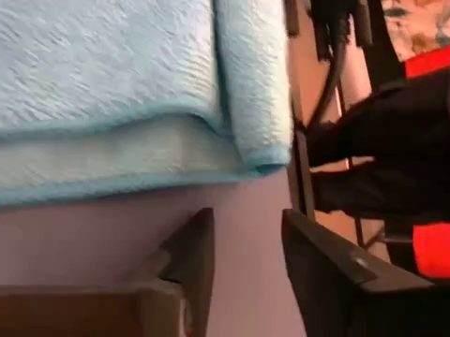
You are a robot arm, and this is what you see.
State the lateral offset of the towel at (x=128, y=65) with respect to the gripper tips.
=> 35 millimeters to the left
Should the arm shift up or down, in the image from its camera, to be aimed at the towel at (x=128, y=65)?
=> Up
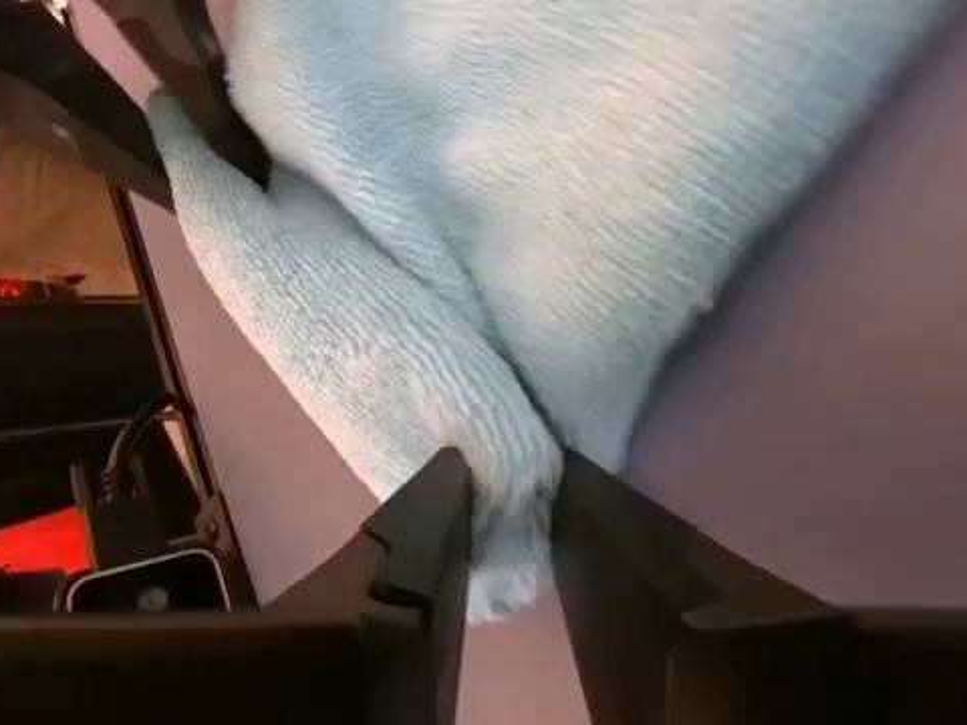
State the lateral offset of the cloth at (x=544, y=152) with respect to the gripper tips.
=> 7 millimeters to the right
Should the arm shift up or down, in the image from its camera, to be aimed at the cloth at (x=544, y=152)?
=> Up
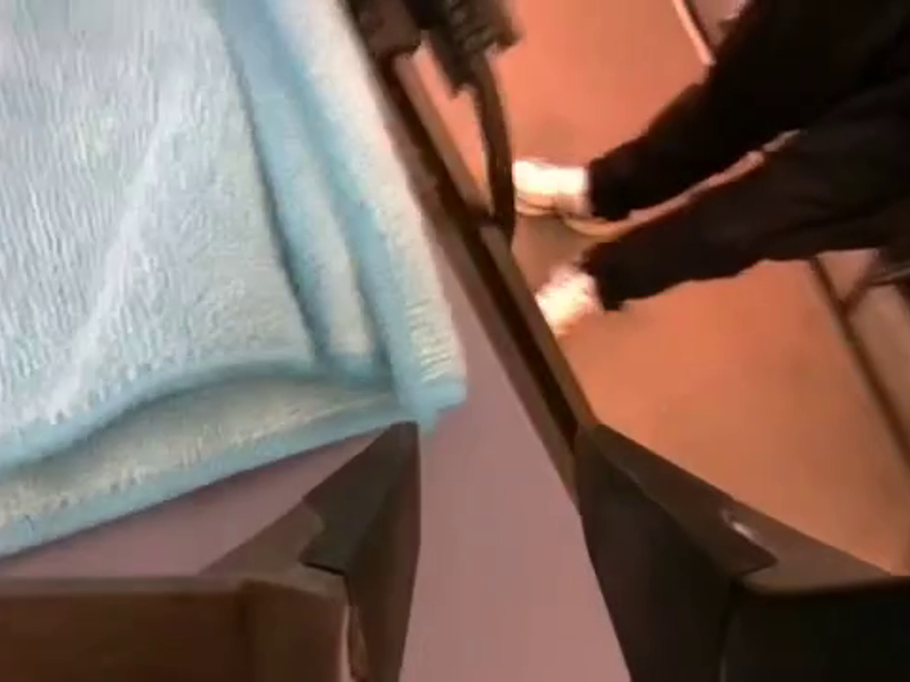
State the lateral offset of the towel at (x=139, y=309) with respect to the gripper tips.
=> 74 millimeters to the left
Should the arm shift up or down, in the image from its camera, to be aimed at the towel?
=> Up
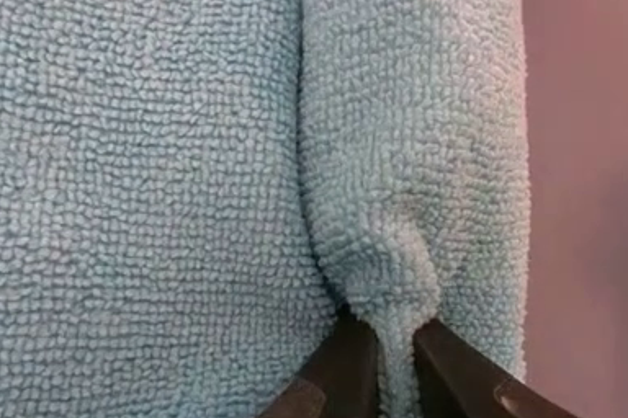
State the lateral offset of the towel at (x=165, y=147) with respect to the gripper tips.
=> 42 millimeters to the left
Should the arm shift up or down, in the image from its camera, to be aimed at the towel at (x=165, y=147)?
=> Up
